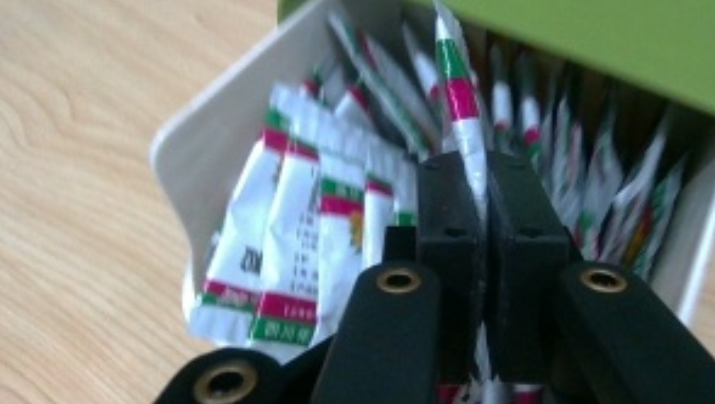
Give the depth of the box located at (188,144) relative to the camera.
Relative to the camera, the box located at (188,144) sits at a depth of 158 millimeters.
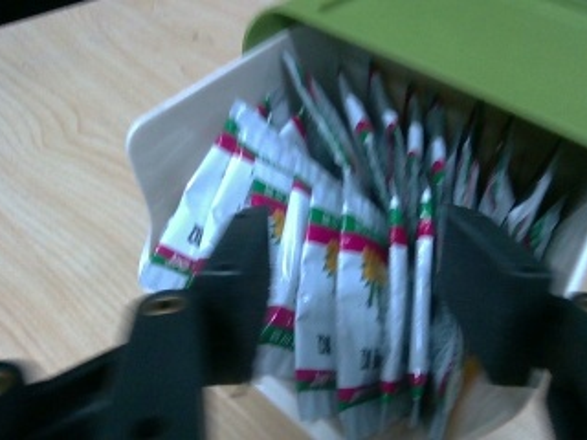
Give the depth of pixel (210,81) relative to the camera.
Relative to the camera, pixel (210,81) sits at a depth of 150 millimeters.
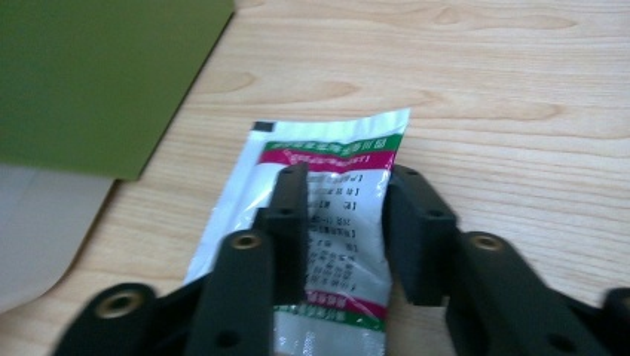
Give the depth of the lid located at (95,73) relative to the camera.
Relative to the camera, the lid located at (95,73) sits at a depth of 107 millimeters.
